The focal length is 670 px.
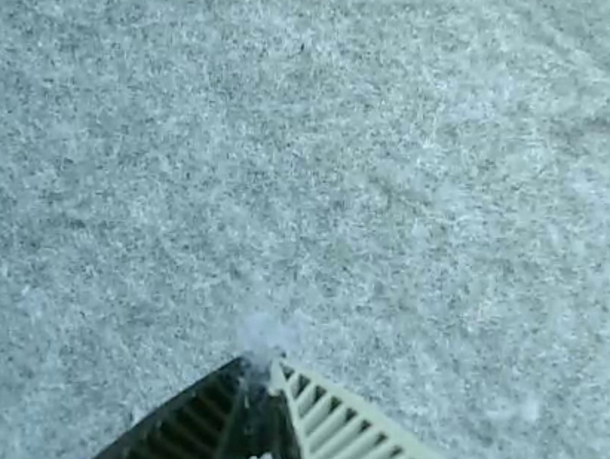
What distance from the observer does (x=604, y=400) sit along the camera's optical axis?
6.49 inches

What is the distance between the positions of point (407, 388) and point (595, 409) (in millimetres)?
47

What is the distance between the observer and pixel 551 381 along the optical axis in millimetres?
166

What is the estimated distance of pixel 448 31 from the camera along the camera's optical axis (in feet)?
0.618

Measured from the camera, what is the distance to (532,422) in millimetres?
163

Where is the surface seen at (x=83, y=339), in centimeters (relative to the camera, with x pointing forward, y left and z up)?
(17.0, 5.7, -2.8)

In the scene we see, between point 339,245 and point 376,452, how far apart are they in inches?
3.17

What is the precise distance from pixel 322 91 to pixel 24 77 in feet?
0.269

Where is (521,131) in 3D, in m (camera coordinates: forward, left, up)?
(0.182, -0.058, 0.026)

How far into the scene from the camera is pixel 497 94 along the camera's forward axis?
0.184m

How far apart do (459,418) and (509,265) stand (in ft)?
0.135

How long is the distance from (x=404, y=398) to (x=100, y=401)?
3.01 inches

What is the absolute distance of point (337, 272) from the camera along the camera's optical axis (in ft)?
0.566

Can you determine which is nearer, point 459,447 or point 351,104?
point 459,447

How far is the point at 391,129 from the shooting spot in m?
0.182

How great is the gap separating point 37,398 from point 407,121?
120 mm

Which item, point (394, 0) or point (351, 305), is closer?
point (351, 305)

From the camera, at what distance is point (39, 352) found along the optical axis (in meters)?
0.170

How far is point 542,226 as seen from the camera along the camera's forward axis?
0.175 metres

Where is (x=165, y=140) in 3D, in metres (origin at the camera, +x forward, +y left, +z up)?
(0.182, 0.038, 0.024)

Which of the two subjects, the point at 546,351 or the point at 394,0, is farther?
the point at 394,0
